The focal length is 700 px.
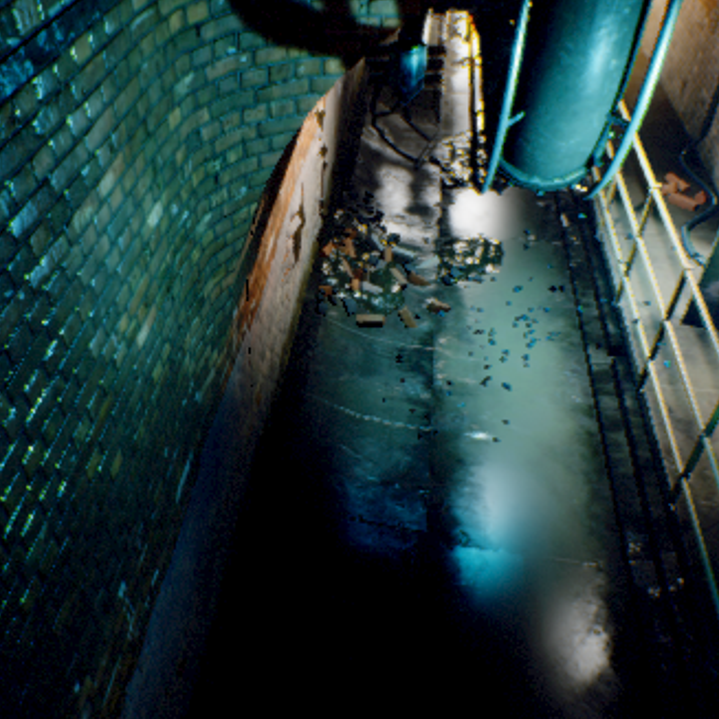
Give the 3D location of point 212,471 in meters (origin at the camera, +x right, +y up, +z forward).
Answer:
(-0.96, -0.72, 4.43)

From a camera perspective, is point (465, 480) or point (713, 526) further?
point (465, 480)

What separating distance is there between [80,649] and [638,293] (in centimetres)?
660

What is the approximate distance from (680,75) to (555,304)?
420cm

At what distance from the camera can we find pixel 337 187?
9.80 metres

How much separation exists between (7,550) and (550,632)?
4984 mm

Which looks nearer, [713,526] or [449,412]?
[713,526]

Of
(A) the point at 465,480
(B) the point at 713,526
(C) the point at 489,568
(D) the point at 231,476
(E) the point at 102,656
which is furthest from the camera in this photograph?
(A) the point at 465,480

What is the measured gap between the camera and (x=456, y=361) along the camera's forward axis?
8300mm

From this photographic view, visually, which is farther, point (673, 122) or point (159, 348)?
point (673, 122)

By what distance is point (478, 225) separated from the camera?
10430 mm

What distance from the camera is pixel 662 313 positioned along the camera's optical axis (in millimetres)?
6260

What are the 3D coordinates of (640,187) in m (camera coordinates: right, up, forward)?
(3.33, 2.09, 9.24)

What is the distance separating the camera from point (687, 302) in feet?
24.8

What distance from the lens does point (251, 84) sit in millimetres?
3451

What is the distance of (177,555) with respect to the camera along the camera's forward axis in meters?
3.80

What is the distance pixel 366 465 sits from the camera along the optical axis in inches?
272

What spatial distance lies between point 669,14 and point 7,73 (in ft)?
7.39

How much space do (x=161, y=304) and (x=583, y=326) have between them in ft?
21.1

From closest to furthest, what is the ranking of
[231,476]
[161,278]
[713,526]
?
[161,278]
[231,476]
[713,526]

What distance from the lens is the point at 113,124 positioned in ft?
8.20

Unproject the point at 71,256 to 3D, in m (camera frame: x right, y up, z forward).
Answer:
(-0.98, 0.35, 2.26)

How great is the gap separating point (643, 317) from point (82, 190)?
625cm
